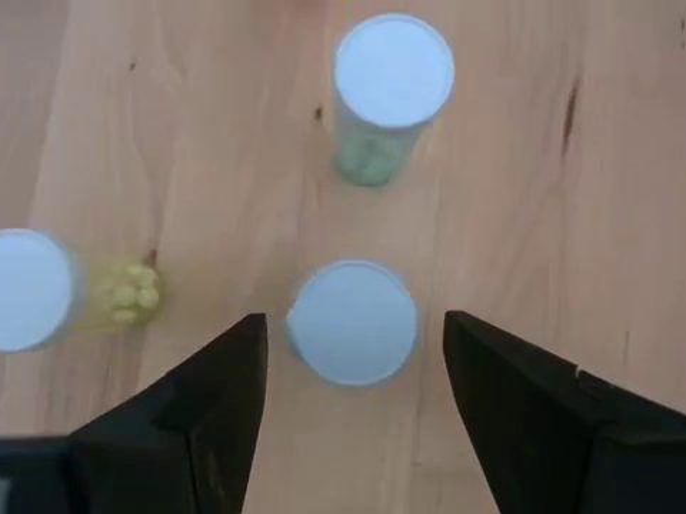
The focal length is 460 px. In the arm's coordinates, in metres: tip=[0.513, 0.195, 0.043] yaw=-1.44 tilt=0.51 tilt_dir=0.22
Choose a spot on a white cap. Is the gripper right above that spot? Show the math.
White cap: pixel (352, 316)
Going straight down, the gripper lands at: (362, 335)
Error right in the picture ≈ -0.003 m
Error up in the picture ≈ 0.004 m
Picture right, in the arm's axes = (cos(yaw), sin(yaw)) = (cos(-1.44), sin(-1.44)) = (0.130, -0.991)
Picture up, in the arm's axes = (-sin(yaw), cos(yaw)) = (0.991, 0.130)
Move = error right * picture right + error up * picture up = -0.003 * (0.130, -0.991) + 0.004 * (0.991, 0.130) = (0.004, 0.003) m
New position = tip + move = (0.513, 0.195) + (0.004, 0.003) = (0.517, 0.198) m
Distance to move = sqrt(0.004^2 + 0.003^2) = 0.005 m
Lined up (within 0.02 m)? 0.005 < 0.02, so yes
